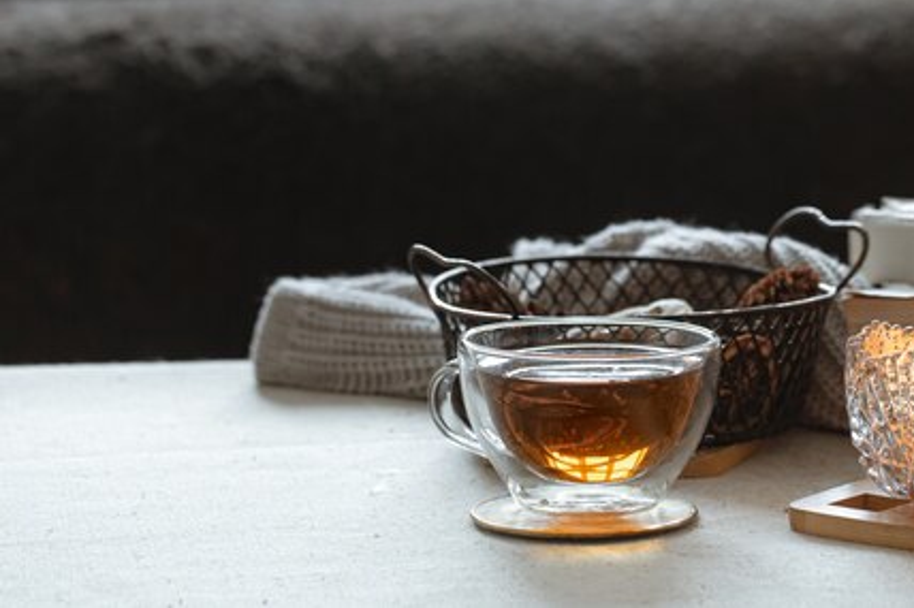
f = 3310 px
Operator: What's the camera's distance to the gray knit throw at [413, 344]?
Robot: 5.0 ft from the camera.
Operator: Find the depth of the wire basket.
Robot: Depth: 5.0 ft.
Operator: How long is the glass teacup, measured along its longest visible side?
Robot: 0.4 ft, roughly.
